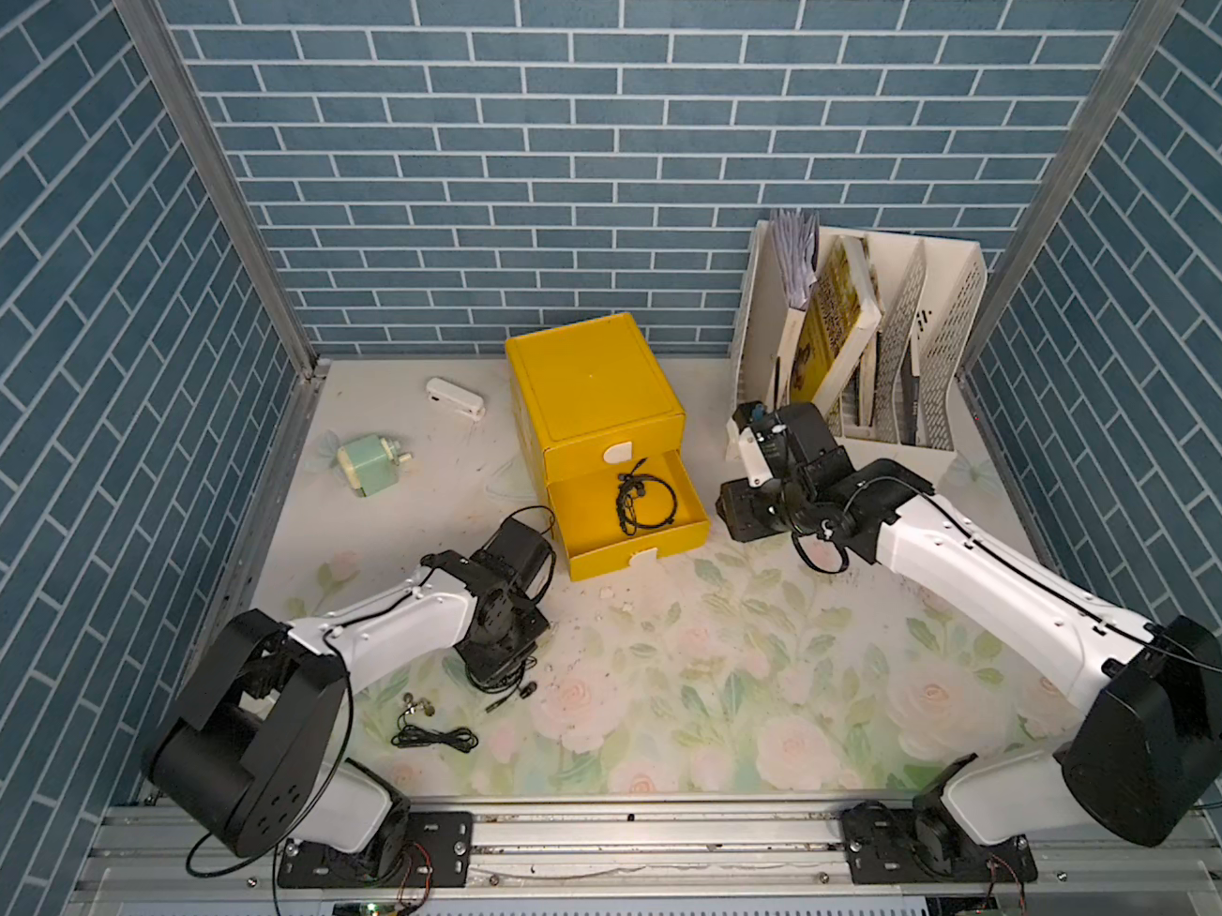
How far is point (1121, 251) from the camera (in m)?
0.90
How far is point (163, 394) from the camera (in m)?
0.88
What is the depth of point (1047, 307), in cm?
104.2
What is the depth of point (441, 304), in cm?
118.3
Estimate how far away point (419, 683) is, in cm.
87.0
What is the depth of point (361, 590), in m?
0.96
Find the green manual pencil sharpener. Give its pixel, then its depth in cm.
(370, 465), 100.2 cm
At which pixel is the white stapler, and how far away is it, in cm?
(469, 403), 113.3 cm
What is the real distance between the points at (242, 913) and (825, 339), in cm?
99.6
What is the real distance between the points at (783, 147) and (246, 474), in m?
0.94
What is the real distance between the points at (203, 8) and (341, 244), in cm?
34.4
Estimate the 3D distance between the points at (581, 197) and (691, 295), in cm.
25.6
